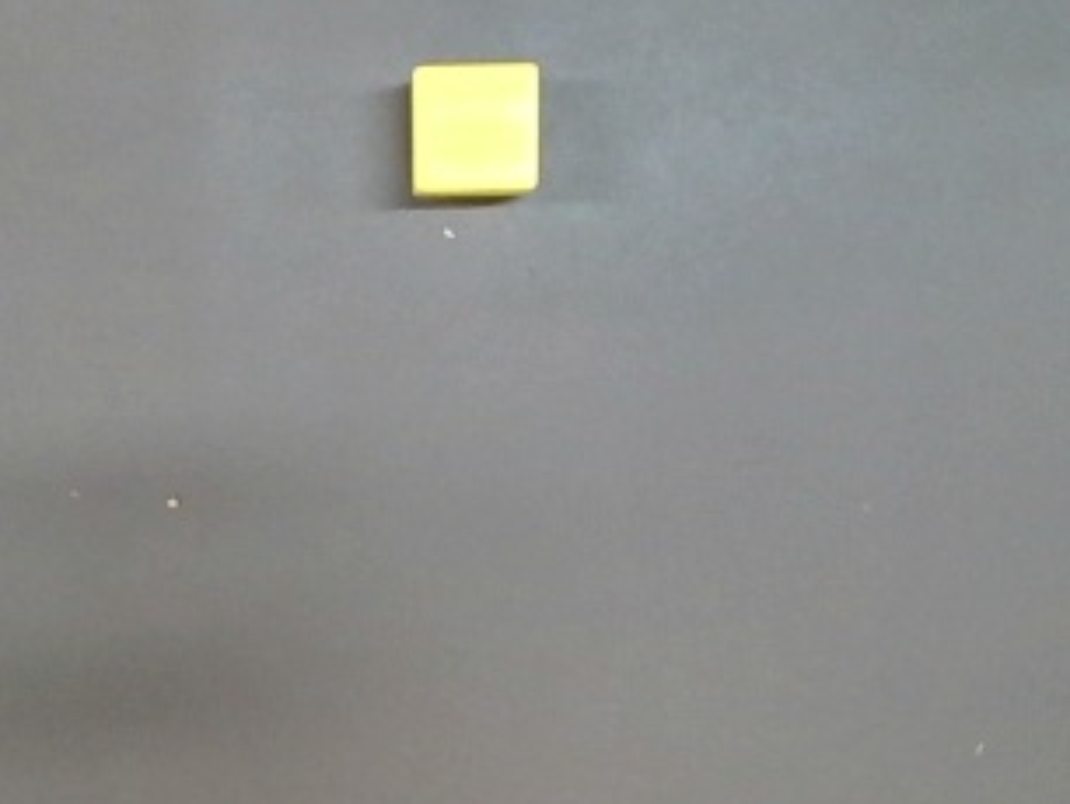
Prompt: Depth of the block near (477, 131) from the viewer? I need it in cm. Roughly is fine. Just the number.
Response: 54

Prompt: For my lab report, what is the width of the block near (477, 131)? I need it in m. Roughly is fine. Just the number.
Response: 0.05

